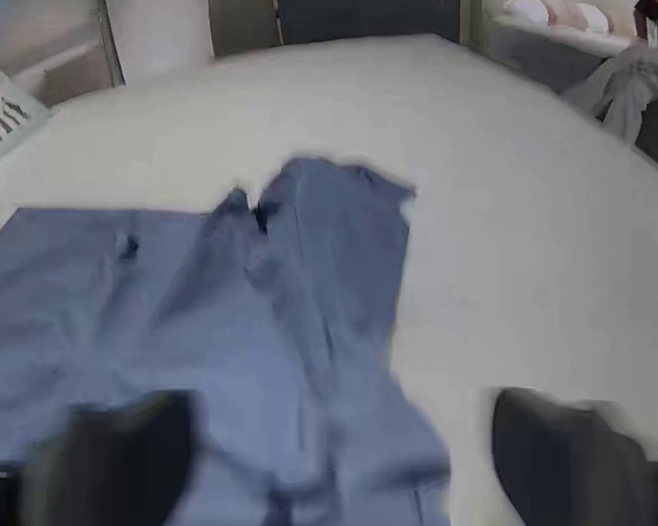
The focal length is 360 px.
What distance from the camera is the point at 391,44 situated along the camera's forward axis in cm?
103.2

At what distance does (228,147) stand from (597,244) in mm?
486

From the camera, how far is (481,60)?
2.683 ft

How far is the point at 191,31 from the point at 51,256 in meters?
2.625

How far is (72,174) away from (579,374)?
0.750m

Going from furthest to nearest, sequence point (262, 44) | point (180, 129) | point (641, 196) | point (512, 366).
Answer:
1. point (262, 44)
2. point (180, 129)
3. point (641, 196)
4. point (512, 366)

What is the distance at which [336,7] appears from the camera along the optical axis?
7.354ft

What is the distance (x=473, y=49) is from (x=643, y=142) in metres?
1.986

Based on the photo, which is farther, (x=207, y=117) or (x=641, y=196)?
(x=207, y=117)

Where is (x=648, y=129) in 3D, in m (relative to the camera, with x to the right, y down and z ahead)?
(1.200, -0.475, 0.914)

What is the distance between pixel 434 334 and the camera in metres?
0.237

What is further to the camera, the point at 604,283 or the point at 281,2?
the point at 281,2

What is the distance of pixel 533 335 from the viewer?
0.223 meters

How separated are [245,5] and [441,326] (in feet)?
6.718

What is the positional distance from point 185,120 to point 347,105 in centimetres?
31.8

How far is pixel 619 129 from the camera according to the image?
0.957 metres

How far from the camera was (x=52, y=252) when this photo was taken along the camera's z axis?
1.118ft

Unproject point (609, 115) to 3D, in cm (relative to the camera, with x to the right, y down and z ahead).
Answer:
(103.3, -52.2, 96.4)

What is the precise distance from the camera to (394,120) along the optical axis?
51.0cm

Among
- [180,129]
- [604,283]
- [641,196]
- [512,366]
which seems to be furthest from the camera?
[180,129]

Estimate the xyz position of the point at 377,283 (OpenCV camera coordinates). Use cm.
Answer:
(3.6, 1.6, 26.4)

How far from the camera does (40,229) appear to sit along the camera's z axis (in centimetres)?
38.5

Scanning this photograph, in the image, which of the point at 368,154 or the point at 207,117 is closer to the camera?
the point at 368,154
